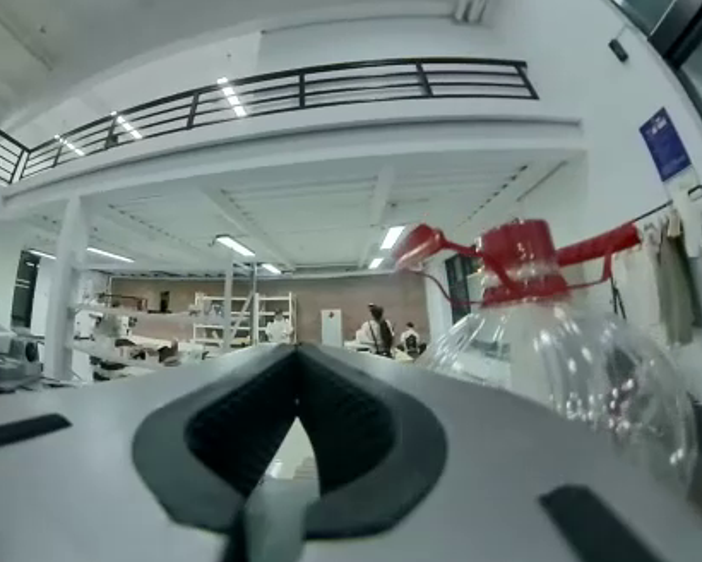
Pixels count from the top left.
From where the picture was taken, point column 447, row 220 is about 4.39 metres away.
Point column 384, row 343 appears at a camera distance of 3.45 metres.
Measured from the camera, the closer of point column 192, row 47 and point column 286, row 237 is point column 192, row 47.
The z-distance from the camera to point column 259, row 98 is 2.13 metres.
